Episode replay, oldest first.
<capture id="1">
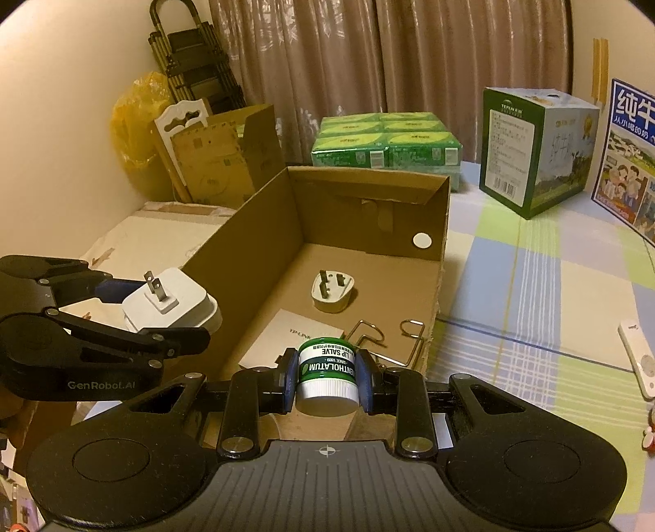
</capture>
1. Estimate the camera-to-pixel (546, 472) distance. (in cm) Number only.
4.0
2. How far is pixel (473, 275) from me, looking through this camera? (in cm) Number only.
37.1
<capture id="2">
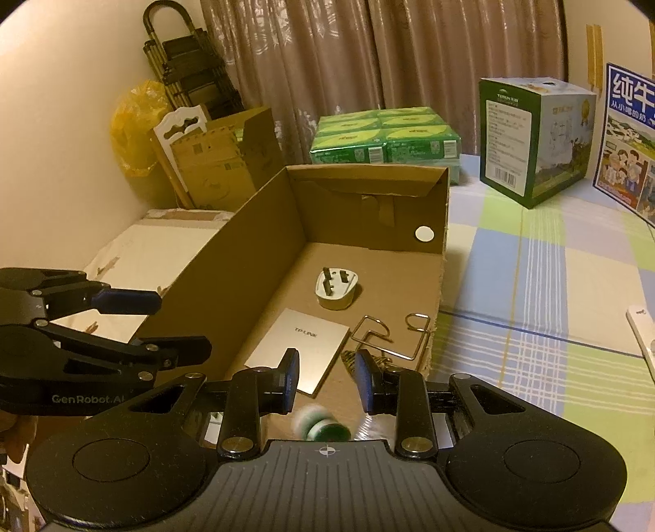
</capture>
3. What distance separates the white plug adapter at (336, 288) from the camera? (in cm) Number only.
35.5
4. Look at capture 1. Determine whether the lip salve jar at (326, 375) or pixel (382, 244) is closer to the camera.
lip salve jar at (326, 375)
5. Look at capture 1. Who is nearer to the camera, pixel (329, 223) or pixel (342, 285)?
pixel (342, 285)
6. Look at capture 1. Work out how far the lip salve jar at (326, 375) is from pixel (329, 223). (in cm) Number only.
32.1
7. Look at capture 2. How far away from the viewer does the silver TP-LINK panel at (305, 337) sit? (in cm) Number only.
32.6
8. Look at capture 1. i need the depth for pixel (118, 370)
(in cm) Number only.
10.5
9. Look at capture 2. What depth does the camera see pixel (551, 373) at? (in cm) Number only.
24.0
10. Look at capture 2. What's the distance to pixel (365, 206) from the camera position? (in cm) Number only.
37.6
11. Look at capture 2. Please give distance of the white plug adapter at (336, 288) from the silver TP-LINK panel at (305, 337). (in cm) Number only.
6.8
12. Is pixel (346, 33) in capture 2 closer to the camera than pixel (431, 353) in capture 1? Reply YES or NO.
NO.
